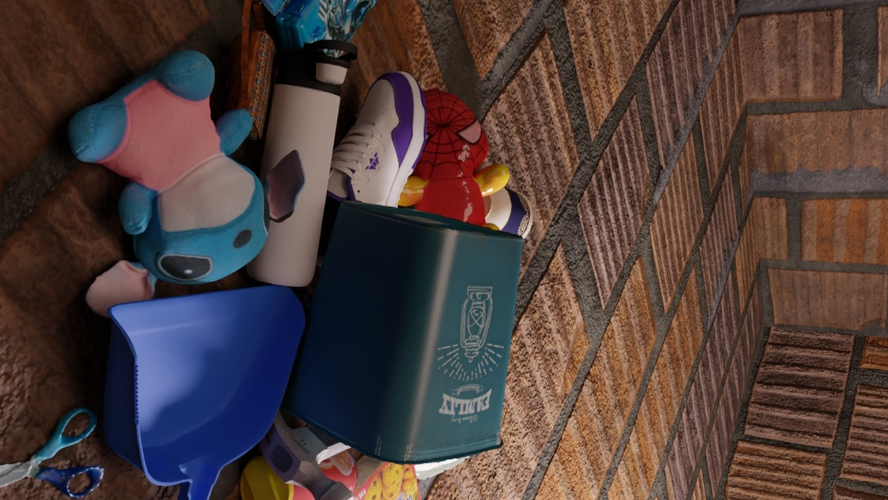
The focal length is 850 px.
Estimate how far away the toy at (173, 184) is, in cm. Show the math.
Edge pixels: (186, 51), (186, 284)
Actual size across the line of sight ≈ 19.4 cm
Size in the image = 284 - 51 = 233 px
Distance from the camera = focal length × actual size / size in the image = 850 × 19.4 / 233 = 70.8 cm
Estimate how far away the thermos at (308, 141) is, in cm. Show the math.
Edge pixels: (324, 40), (276, 285)
Actual size across the line of sight ≈ 24.0 cm
Size in the image = √((324 - 276)² + (285 - 40)²) = 250 px
Distance from the camera = focal length × actual size / size in the image = 850 × 24.0 / 250 = 81.6 cm
